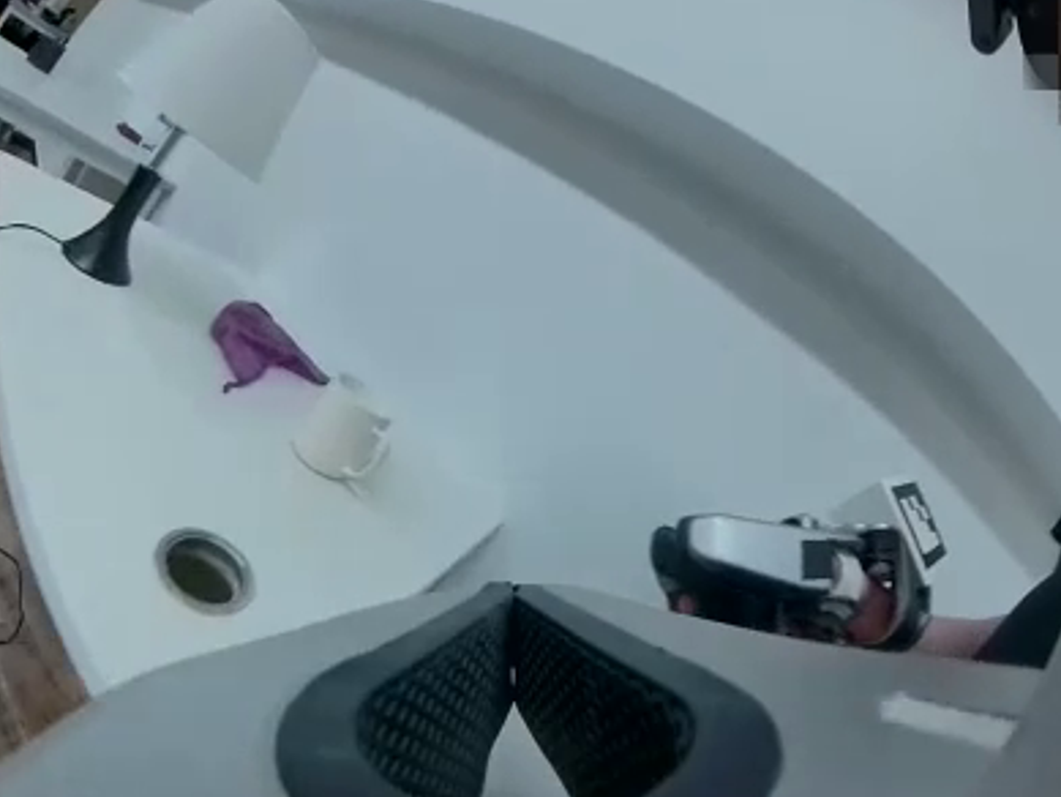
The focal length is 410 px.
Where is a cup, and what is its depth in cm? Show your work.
Pixel: (342, 438)
Edge pixels: (311, 409), (380, 458)
Size in pixels = sqrt((380 - 311)**2 + (458 - 409)**2) = 85 px
Actual size ~ 8.8 cm
Depth = focal length * actual size / size in pixels = 410 * 8.8 / 85 = 42.4 cm
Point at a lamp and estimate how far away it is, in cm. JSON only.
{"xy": [214, 83], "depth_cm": 30.7}
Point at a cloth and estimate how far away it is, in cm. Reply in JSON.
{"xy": [260, 345], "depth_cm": 51.8}
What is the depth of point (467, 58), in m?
0.815
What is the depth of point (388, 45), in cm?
89.5
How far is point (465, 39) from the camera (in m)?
0.750
